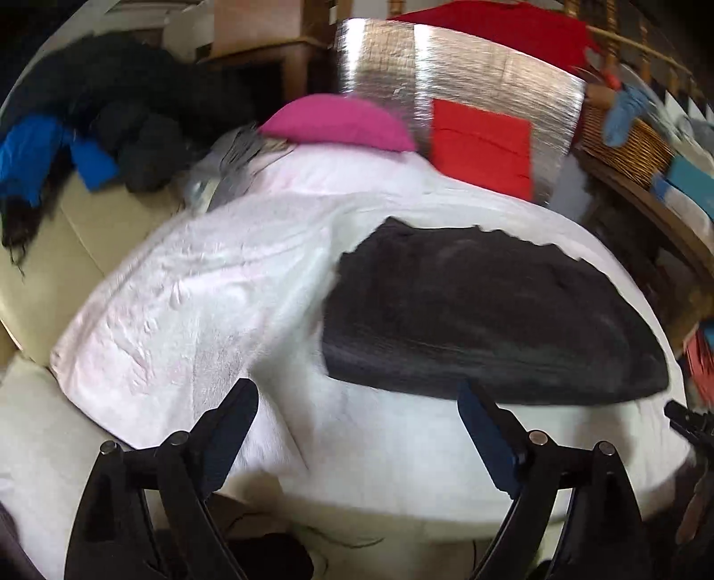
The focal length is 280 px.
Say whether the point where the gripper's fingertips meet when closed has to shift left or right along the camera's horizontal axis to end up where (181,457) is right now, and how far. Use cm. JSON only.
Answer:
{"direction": "left", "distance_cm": 4.7}

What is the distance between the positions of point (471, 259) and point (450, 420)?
0.198m

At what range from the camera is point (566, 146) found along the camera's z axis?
0.767 m

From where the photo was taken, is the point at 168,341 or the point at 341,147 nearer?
the point at 168,341

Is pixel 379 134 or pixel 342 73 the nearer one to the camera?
pixel 379 134

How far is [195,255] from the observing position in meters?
0.415

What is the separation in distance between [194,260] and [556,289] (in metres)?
0.566

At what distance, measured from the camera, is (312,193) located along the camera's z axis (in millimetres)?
639

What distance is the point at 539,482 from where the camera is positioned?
4.6cm

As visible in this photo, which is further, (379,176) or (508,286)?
(379,176)

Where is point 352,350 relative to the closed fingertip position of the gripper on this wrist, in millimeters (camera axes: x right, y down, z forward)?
(-2, 5, 111)

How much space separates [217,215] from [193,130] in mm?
253

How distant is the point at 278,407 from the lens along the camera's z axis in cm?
23.7

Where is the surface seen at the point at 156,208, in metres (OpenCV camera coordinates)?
(-0.461, -0.226, 0.482)

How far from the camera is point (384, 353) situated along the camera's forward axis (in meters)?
0.237

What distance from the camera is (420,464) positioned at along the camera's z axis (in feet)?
0.723

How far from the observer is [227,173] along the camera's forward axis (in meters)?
0.563

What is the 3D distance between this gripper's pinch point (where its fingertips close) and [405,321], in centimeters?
12.5

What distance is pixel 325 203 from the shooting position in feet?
1.814

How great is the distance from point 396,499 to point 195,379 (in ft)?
0.791

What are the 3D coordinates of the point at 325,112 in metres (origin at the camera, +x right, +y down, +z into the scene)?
(-0.081, -0.516, 0.594)

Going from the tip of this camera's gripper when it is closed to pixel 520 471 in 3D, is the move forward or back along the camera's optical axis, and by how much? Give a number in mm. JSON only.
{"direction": "back", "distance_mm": 74}

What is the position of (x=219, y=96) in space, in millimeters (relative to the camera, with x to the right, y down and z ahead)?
(-345, -531, 475)

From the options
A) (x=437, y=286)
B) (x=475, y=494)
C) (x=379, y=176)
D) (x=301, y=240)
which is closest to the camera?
(x=475, y=494)

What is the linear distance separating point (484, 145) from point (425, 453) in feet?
3.339

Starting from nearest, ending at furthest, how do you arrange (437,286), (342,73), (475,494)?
(475,494) < (437,286) < (342,73)

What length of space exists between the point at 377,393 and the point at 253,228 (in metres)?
0.383
